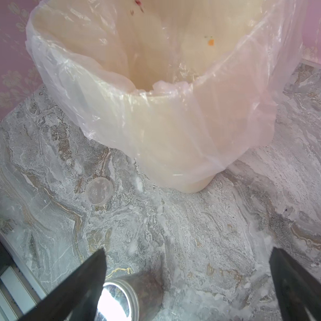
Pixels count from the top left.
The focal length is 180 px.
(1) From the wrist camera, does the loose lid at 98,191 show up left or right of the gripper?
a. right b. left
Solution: b.
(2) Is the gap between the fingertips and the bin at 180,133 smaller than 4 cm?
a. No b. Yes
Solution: a.
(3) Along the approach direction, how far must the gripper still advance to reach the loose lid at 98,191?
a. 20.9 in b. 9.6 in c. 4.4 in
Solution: b.
